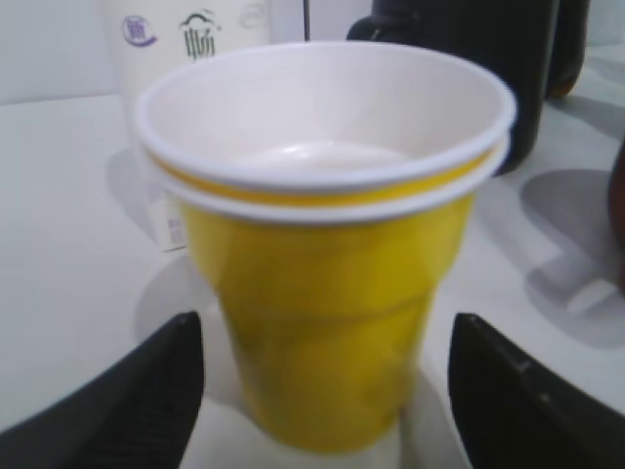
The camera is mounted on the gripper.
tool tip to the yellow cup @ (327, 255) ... 5 centimeters
